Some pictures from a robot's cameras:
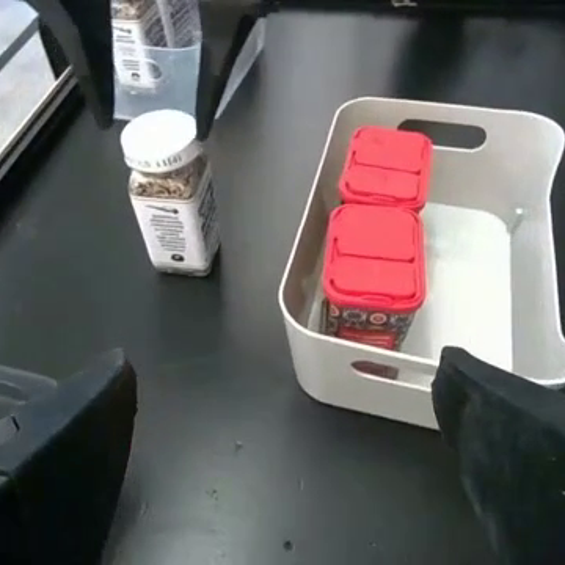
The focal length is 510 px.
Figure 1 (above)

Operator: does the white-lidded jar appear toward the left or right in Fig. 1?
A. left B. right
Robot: A
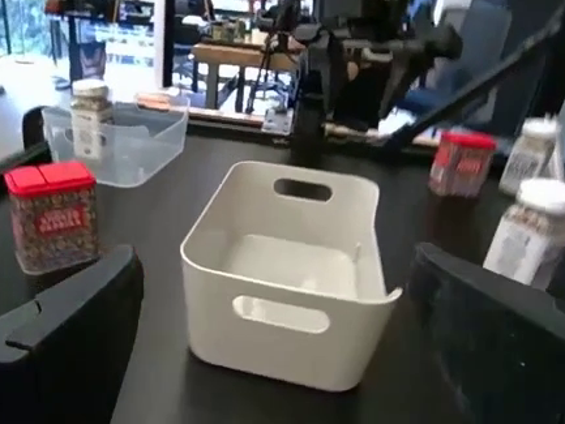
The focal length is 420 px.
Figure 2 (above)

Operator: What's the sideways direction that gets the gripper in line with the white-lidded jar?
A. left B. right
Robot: B
